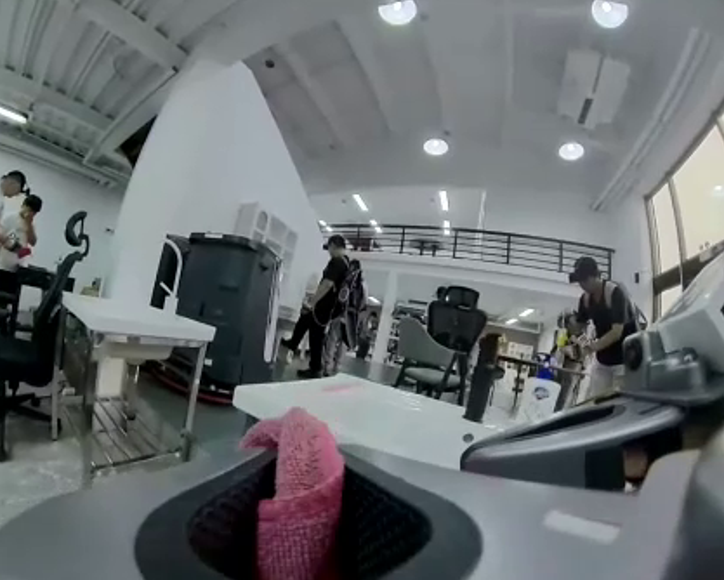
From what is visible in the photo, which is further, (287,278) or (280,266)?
(287,278)

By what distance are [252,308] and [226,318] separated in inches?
6.79

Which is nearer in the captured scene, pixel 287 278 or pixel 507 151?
pixel 287 278

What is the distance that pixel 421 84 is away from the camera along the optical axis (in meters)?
5.056

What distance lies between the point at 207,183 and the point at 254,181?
81.5 centimetres

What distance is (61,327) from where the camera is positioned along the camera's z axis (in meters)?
0.672

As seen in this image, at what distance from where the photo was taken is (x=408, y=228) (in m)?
6.993

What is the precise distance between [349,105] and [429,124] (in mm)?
1979

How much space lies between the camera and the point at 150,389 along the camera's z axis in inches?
43.78

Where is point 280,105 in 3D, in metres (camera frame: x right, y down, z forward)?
(-1.829, -4.797, 5.790)

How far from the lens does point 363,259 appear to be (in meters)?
6.724

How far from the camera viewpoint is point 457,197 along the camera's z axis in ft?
22.942

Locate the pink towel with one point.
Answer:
[292, 506]

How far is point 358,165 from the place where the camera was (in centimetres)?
722.6

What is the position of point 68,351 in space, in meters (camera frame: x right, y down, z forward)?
(-2.208, 0.435, 1.170)

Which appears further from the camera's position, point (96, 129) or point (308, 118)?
point (308, 118)

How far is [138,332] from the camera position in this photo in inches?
23.84

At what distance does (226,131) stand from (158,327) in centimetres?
267.3
